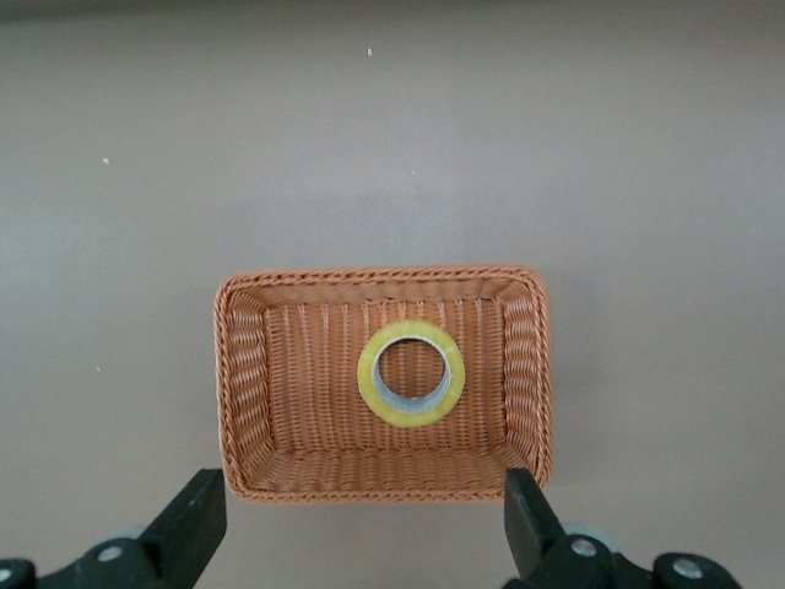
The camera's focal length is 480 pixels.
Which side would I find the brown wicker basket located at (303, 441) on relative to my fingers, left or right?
Left.

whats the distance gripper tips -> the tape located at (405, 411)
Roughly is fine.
I estimate 34cm.

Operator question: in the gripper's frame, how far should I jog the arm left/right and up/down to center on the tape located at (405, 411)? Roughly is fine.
To line the gripper up with the tape located at (405, 411) in its own frame, it should move 2cm to the right and 8cm down.

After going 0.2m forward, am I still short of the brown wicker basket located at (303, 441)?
Yes.

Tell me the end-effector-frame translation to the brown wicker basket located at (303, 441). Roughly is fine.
It's 10cm to the left, 13cm down and 38cm forward in the gripper's frame.

